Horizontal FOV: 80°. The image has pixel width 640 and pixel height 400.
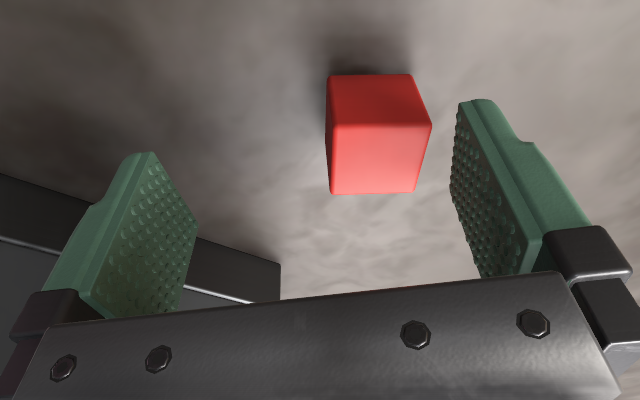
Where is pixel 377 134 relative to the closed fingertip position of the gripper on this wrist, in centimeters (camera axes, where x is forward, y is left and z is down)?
(-0.2, -2.3, -1.2)

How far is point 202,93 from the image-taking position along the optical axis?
152 millimetres

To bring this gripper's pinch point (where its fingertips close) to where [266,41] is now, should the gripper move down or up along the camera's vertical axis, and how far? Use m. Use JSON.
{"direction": "up", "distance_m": 0.047}

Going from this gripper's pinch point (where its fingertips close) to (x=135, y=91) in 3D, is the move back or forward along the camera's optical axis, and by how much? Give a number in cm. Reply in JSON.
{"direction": "forward", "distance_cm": 1.9}

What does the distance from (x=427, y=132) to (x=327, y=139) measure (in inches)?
1.61

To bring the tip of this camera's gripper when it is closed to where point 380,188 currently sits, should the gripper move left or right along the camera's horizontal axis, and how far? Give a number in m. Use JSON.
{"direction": "right", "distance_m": 0.027}

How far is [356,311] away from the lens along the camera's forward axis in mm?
65

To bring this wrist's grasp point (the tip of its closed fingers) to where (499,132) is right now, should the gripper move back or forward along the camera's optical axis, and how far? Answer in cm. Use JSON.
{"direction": "back", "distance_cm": 3.2}

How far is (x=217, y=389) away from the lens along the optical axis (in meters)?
0.060

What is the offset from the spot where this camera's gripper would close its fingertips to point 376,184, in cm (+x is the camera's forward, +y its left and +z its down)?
(1.6, -2.5, 0.4)

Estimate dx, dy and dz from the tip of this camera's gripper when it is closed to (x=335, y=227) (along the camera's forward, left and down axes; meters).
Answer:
(0.089, -0.012, 0.026)

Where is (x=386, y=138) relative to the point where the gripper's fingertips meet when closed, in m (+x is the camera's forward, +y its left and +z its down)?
(-0.001, -0.026, -0.011)

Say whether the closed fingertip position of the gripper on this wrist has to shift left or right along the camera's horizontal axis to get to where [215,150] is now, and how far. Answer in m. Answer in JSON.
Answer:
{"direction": "left", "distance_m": 0.044}

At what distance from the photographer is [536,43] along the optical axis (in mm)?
144

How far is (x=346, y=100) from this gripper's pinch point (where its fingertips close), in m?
0.029

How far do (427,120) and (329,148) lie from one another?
0.120 ft

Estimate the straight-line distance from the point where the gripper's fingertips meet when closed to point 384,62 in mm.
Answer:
53

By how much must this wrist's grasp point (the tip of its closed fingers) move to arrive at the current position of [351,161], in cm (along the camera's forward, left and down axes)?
(0.6, -1.5, -0.4)

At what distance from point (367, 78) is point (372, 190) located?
0.141 ft

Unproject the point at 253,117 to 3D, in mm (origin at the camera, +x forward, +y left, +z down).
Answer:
(162, 28, -35)
